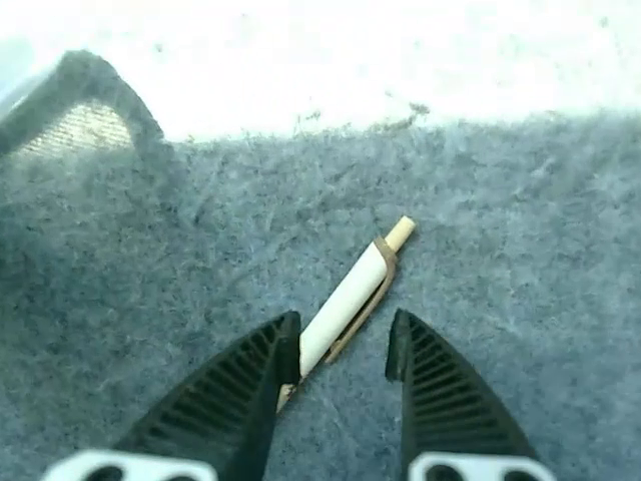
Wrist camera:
Q: Estimate how far from the lens the spot at pixel [358, 166] is.
A: approximately 15.1 cm
Q: Compute the depth of the beige pen at [346, 295] in camera coordinates.
A: approximately 15.0 cm
Q: Which is further into the scene, the spot at pixel [66, 288] or the spot at pixel [260, 438]?
A: the spot at pixel [66, 288]
Q: Is the spot at pixel [149, 244] more distant from the camera than 8 cm?
A: yes
Q: Estimate the distance between the camera and the spot at pixel [366, 318].
A: approximately 15.7 cm
Q: Along the viewing direction, how far away is the spot at pixel [115, 327]?
A: approximately 17.8 cm
